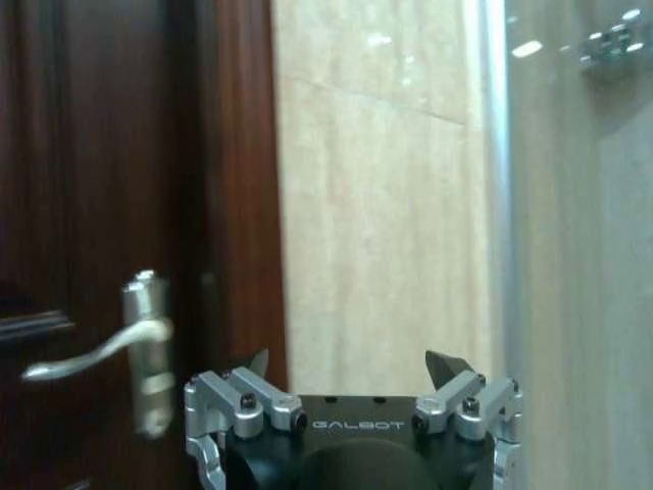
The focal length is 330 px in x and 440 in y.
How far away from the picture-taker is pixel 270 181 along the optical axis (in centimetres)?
41.1

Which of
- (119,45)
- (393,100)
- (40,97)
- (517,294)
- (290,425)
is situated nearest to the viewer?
(290,425)

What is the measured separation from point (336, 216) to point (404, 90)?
0.226 metres

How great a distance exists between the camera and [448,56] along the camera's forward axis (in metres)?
0.654

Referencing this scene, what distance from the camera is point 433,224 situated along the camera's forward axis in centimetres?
61.6

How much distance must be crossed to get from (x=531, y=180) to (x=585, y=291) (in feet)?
0.728

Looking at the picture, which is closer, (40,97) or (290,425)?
(290,425)

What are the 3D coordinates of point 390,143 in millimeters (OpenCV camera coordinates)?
(98, -131, 564)

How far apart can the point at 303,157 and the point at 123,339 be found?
0.291 metres

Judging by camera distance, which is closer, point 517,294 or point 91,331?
point 91,331

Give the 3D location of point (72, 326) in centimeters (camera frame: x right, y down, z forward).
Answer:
(-30.6, 7.0, 39.3)

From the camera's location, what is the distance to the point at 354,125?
524 millimetres

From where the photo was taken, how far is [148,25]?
1.432ft

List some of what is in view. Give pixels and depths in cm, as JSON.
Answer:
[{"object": "metal lever handle", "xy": [113, 346], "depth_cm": 41.1}]

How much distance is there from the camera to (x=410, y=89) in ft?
1.950

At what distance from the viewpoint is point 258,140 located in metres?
0.415

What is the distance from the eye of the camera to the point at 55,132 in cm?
38.4

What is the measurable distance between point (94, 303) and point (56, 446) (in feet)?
0.415
